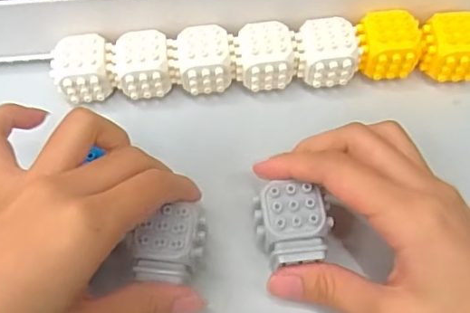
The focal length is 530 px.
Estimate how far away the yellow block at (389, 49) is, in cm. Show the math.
Opposite edges: (389, 9), (389, 79)
Real size ≈ 4.3 cm
Size in pixels = 79 - 9 = 70 px
Depth = focal length × real size / size in pixels = 530 × 4.3 / 70 = 32.6 cm
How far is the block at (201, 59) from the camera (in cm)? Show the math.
Opposite edges: (204, 25), (204, 94)
Real size ≈ 4.3 cm
Size in pixels = 94 - 25 = 69 px
Depth = focal length × real size / size in pixels = 530 × 4.3 / 69 = 33.0 cm
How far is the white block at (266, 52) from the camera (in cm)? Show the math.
Opposite edges: (266, 21), (266, 90)
Real size ≈ 4.2 cm
Size in pixels = 90 - 21 = 69 px
Depth = focal length × real size / size in pixels = 530 × 4.2 / 69 = 32.3 cm
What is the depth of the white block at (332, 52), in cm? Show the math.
Opposite edges: (328, 17), (328, 87)
Real size ≈ 4.3 cm
Size in pixels = 87 - 17 = 70 px
Depth = focal length × real size / size in pixels = 530 × 4.3 / 70 = 32.6 cm
